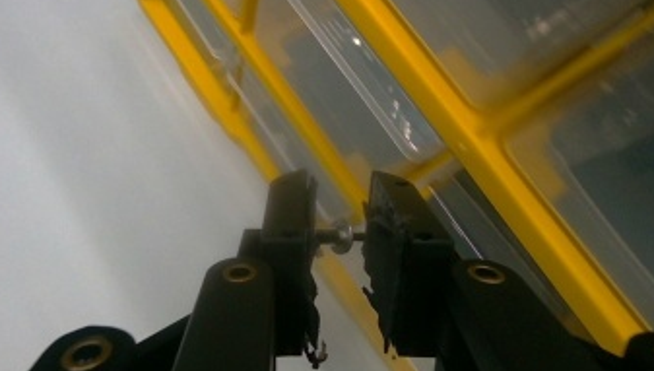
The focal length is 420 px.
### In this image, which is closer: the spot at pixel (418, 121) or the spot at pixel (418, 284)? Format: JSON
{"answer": "spot at pixel (418, 284)"}

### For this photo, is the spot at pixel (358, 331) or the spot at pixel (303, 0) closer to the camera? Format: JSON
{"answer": "spot at pixel (303, 0)"}

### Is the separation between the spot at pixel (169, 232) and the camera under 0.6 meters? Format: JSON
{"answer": true}

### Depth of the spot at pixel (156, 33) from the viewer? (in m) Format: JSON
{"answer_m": 0.352}

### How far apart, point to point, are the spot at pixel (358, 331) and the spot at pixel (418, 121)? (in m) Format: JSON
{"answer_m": 0.219}

